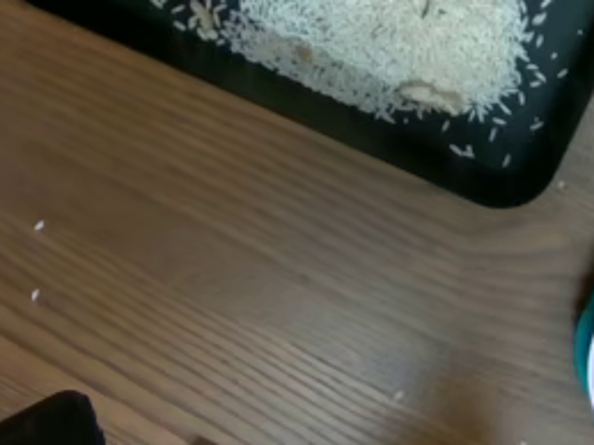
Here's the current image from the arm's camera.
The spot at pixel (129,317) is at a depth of 42.6 cm.
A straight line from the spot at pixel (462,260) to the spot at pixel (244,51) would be 14.7 cm long.
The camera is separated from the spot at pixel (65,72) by 39.8 cm.
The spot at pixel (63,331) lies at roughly 43.9 cm from the camera.
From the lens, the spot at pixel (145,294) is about 42.0 cm away.
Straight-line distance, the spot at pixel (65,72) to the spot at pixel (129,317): 13.1 cm.
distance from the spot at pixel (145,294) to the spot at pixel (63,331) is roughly 5.3 cm
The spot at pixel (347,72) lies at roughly 35.4 cm from the camera.
